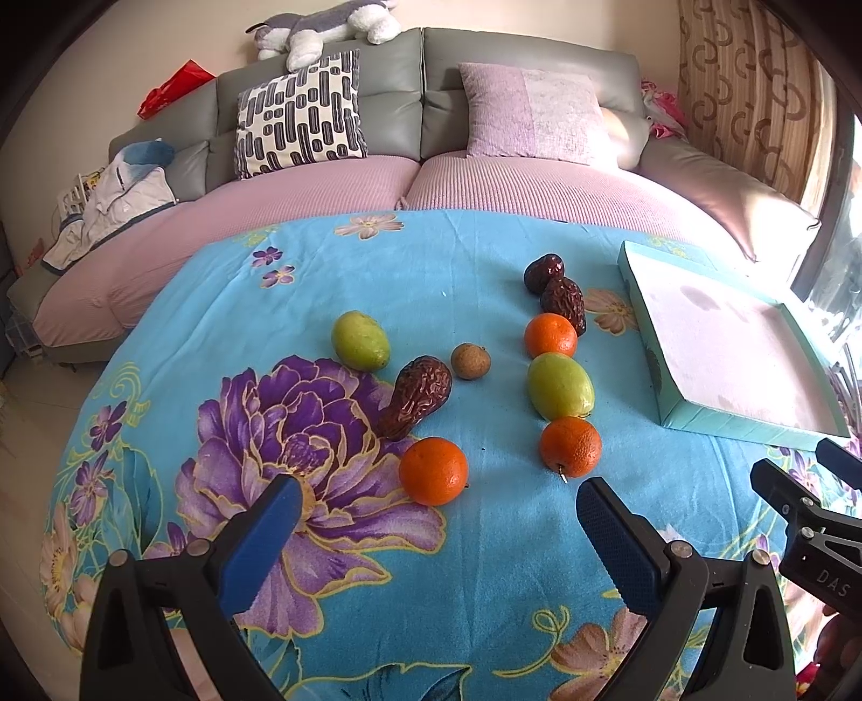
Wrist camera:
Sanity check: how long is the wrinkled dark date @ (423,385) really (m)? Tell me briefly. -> Maybe 0.053 meters.
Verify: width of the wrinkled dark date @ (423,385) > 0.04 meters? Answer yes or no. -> no
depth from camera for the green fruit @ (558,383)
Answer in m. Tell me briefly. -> 0.185 meters, roughly.
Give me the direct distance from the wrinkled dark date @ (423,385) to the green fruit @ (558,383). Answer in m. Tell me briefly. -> Close to 0.079 meters.
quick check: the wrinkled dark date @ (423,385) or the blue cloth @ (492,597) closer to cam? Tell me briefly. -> Looks like the blue cloth.
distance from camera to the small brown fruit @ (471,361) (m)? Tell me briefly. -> About 0.211 meters from the camera.
